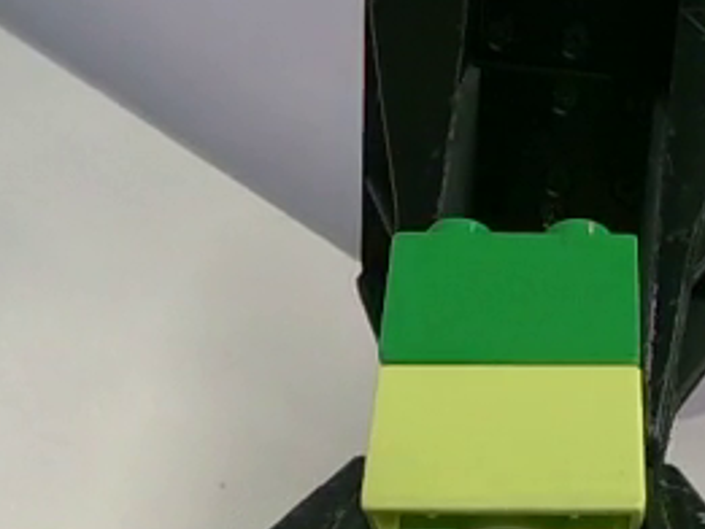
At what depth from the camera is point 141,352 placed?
0.588 metres

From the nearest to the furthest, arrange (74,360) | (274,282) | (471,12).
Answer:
1. (471,12)
2. (74,360)
3. (274,282)

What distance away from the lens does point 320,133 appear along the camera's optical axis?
0.780 m

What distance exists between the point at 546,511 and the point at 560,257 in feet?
0.118

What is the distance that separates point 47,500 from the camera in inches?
19.35

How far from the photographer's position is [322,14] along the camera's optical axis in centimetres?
73.0

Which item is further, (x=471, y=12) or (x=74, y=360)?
(x=74, y=360)

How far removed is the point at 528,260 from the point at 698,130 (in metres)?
0.060

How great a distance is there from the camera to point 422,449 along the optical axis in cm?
11.5

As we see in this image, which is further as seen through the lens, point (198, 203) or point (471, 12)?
point (198, 203)

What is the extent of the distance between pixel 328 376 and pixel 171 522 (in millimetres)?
170

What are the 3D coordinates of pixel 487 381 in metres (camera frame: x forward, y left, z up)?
(0.122, -0.016, -0.014)

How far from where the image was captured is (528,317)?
12.8 cm

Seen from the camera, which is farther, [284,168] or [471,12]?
[284,168]

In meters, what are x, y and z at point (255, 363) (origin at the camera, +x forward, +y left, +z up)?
(0.634, 0.055, -0.058)

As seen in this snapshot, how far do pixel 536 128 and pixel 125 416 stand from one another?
14.94 inches

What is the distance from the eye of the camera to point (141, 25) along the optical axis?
2.455ft

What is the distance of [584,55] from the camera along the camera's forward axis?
0.690 feet

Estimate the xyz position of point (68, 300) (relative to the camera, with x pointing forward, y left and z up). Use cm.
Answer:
(58.3, 14.4, -2.0)

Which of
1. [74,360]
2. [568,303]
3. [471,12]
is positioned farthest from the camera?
[74,360]

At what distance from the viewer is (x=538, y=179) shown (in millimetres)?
221

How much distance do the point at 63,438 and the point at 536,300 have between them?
0.428 meters

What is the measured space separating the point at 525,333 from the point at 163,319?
50.4 centimetres
